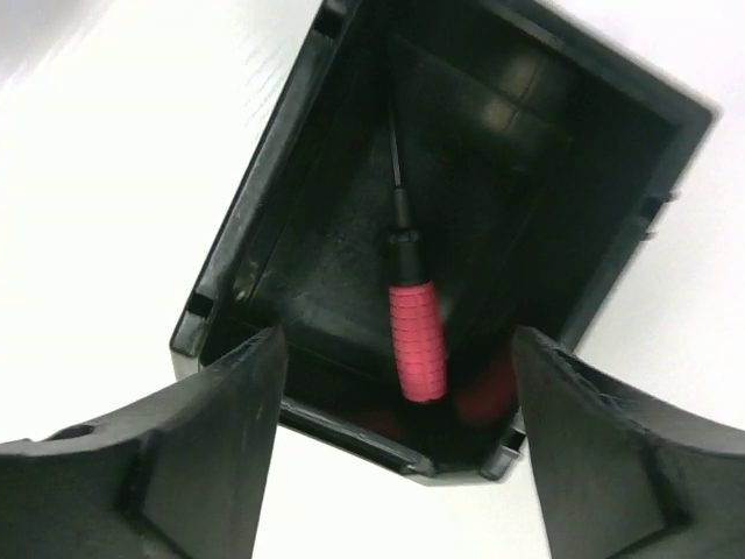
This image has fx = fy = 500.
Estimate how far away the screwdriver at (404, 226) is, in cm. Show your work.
Actual size: about 13.0 cm
Opposite edges: (389, 106), (426, 402)
Apparent size = sqrt((426 - 389)^2 + (402 - 106)^2) = 298 px
Depth = focal length * actual size / apparent size = 500 * 13.0 / 298 = 21.8 cm
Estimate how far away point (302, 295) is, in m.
0.232
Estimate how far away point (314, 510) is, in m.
0.260
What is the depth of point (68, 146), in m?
0.210
